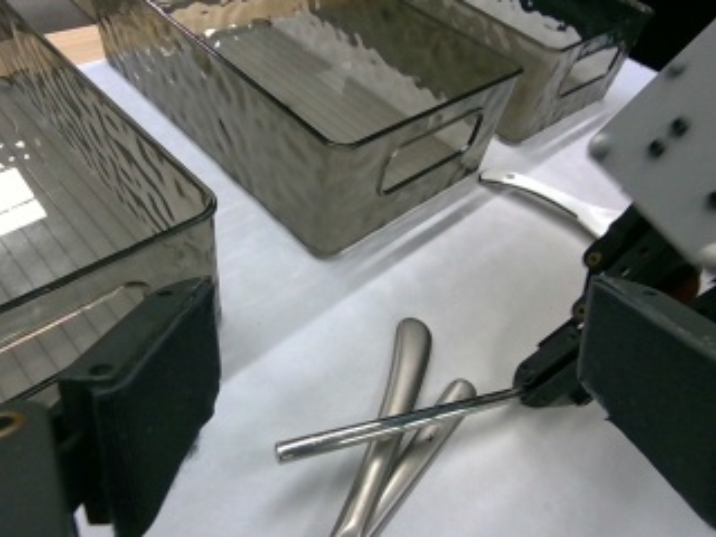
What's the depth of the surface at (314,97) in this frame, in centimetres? The depth is 37.0 centimetres.
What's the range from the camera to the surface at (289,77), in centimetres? The depth is 38.5 centimetres.
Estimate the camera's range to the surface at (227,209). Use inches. The surface at (227,209) sits about 11.2 inches away.
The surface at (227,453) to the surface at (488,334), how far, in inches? I get 5.5 inches.
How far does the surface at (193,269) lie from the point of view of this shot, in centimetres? The surface at (193,269) sits about 18.9 centimetres away.
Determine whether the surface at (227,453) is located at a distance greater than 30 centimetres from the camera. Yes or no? No
